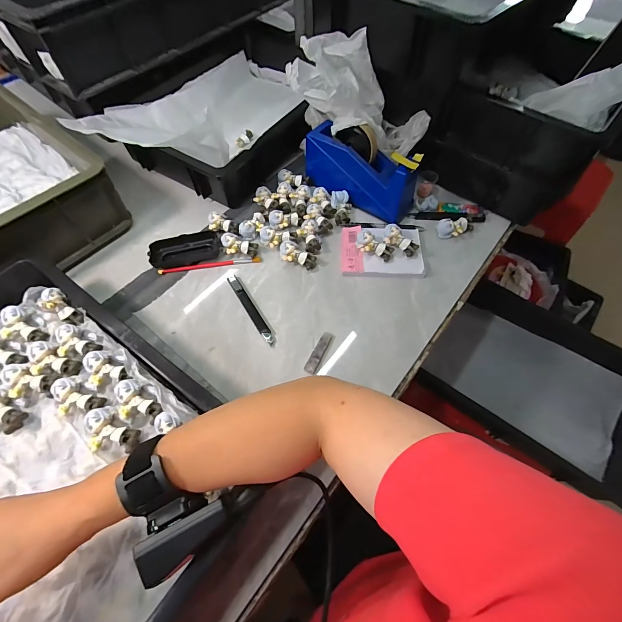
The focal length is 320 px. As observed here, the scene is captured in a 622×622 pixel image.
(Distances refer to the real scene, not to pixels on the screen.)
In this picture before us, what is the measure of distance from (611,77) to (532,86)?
0.196m

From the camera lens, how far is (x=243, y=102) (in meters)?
0.686

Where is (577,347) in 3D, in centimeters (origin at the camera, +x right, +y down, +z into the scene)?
(49.7, 6.8, 59.7)

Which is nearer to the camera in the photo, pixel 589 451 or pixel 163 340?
pixel 163 340

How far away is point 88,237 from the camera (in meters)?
0.501

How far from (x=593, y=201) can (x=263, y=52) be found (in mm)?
828

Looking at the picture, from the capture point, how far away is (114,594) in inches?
11.23

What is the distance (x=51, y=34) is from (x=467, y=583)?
74.4 cm

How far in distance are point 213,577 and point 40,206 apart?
48.3cm

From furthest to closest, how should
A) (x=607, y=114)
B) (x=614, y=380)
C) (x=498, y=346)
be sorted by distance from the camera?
1. (x=498, y=346)
2. (x=614, y=380)
3. (x=607, y=114)

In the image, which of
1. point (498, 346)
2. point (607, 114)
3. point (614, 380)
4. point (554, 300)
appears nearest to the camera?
point (607, 114)

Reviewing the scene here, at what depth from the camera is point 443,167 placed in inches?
25.40

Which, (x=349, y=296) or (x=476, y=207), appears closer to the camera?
(x=349, y=296)

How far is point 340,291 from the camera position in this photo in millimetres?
487

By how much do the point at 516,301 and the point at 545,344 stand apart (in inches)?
3.90

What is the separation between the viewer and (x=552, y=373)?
1.990ft

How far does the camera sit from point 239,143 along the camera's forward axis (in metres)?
0.624

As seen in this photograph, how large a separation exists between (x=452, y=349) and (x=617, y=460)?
0.987 ft

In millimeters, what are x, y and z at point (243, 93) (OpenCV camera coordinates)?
(-147, -470, 693)

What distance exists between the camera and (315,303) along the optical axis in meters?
0.476

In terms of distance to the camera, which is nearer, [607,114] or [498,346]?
[607,114]

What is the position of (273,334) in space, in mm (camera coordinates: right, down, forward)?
(-52, 32, 449)

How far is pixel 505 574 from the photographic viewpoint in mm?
162
